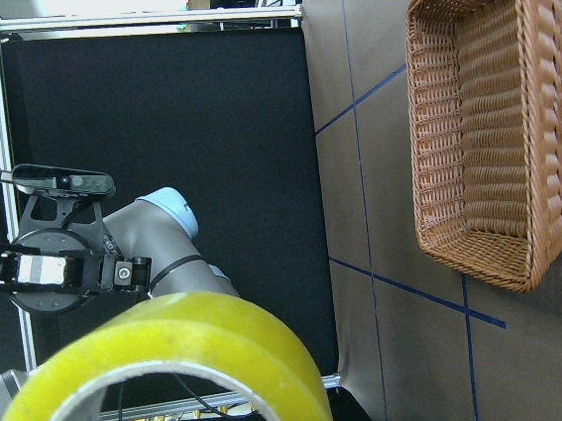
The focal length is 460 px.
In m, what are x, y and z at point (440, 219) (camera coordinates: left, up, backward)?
(-0.222, -0.013, -0.640)

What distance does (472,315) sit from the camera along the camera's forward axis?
663 millimetres

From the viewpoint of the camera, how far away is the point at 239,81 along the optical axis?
144.4cm

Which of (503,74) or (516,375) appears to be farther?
(516,375)

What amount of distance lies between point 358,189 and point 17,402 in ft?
3.388

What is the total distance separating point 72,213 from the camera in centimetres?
44.9

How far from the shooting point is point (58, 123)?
54.12 inches

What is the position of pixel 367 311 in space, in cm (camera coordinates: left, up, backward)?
(-21.4, -25.1, -113.4)

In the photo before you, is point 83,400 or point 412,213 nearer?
point 83,400

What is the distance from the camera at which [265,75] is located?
1.454m

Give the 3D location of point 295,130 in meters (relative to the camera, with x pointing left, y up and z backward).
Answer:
(-0.047, 0.257, -1.470)

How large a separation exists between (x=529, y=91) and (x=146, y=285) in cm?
38.8

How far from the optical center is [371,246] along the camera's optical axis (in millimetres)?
1060

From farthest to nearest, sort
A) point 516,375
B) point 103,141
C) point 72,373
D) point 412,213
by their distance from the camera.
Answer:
1. point 103,141
2. point 412,213
3. point 516,375
4. point 72,373

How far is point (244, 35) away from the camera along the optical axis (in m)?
1.442

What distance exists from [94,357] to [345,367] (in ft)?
4.577

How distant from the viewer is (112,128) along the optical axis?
1397mm

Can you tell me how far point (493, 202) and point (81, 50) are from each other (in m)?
1.271

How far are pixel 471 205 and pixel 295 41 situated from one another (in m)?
1.024

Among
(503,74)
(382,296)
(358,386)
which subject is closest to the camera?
(503,74)

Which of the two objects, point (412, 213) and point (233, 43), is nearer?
point (412, 213)

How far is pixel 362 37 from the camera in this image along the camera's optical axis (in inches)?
38.17

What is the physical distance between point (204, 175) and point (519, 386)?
1.072 m
